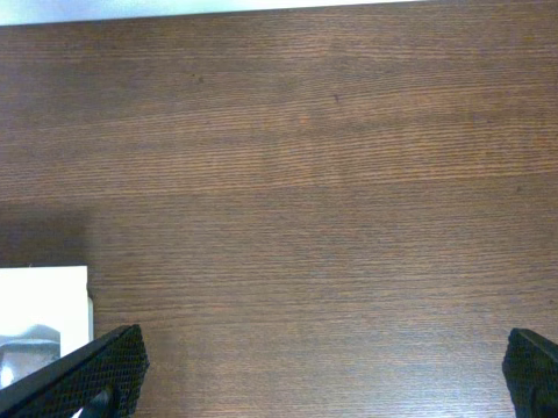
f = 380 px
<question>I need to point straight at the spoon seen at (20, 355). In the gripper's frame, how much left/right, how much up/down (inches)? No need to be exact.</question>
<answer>Left 9in and down 6in</answer>
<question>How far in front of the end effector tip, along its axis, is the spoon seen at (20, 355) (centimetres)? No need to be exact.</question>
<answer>~14cm</answer>
